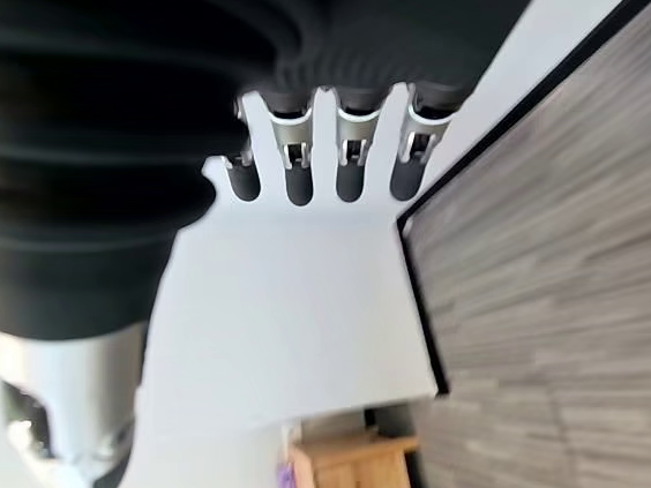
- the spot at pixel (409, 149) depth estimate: 140 millimetres
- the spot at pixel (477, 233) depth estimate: 972 millimetres
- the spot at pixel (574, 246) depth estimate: 750 millimetres
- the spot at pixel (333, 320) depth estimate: 1041 millimetres
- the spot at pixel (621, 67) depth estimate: 660 millimetres
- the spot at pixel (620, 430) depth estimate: 683 millimetres
